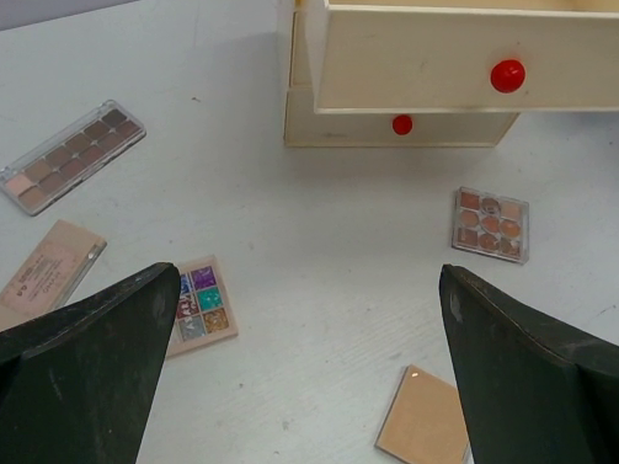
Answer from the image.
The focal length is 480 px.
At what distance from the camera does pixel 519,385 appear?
8.9 cm

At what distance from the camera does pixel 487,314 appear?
10.6 cm

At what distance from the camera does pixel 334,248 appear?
43.6 cm

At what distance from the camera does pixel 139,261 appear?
41.4 cm

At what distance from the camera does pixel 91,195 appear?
43.9 cm

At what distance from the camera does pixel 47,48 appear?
51.5 cm

